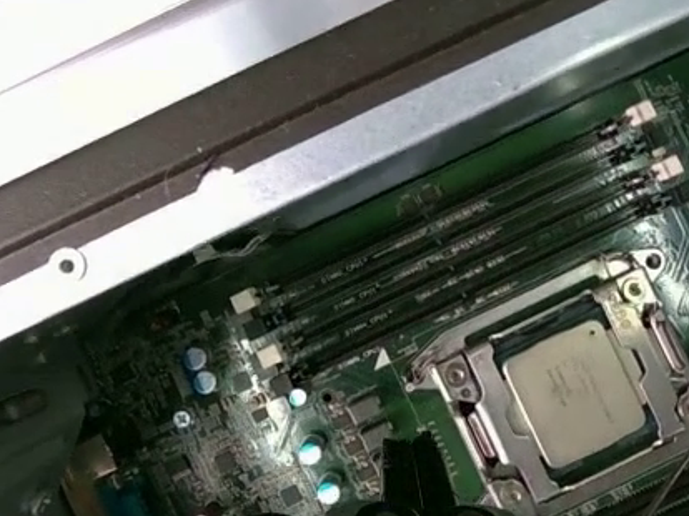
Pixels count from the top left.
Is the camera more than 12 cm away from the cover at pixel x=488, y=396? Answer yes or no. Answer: yes
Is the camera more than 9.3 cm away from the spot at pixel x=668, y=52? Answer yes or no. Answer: yes
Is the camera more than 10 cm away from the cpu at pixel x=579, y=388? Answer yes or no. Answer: yes
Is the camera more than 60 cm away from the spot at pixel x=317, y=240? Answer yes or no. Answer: no
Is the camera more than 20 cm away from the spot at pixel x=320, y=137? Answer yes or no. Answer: no
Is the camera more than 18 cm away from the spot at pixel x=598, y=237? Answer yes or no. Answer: yes
